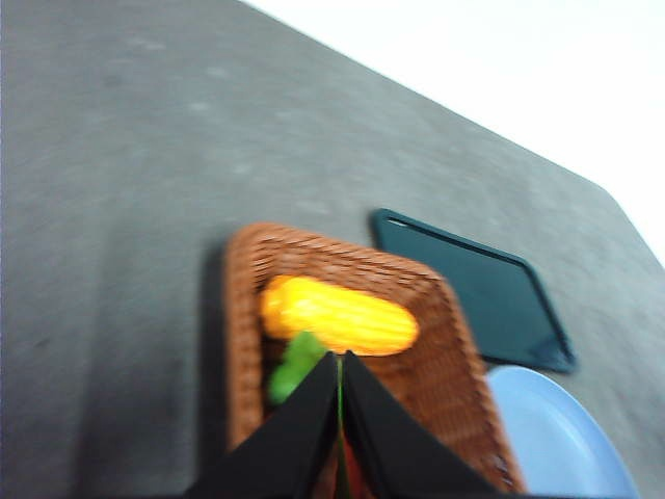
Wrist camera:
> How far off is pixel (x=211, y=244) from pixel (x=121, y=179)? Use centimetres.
8.2 centimetres.
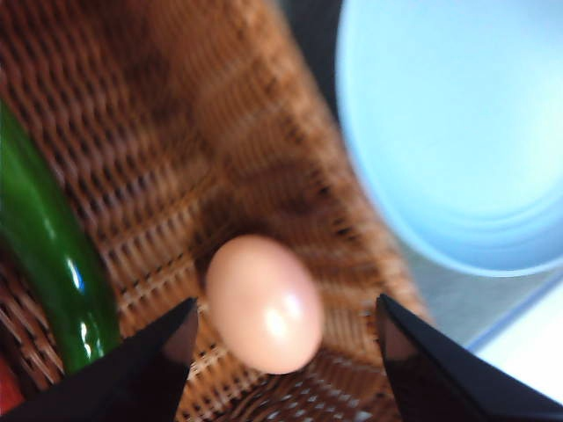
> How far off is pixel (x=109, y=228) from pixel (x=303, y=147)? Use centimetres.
9.0 centimetres.
